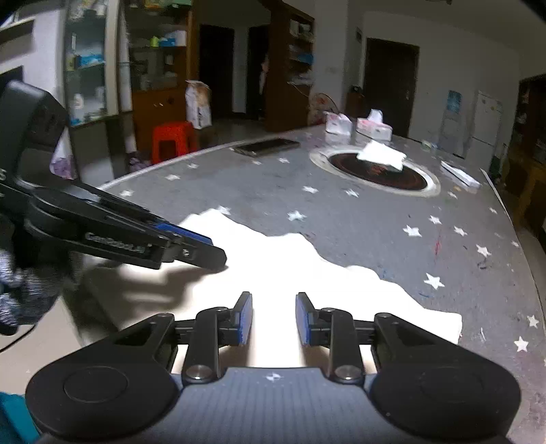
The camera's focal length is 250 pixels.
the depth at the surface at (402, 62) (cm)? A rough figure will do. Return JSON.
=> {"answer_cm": 342}
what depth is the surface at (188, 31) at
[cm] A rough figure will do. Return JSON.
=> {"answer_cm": 179}
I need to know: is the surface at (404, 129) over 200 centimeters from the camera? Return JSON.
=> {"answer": true}
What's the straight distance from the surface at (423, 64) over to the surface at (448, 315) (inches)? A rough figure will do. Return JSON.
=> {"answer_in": 202}
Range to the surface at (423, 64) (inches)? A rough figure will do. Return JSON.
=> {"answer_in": 126}
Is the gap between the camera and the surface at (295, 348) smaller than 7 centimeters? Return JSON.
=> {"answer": false}
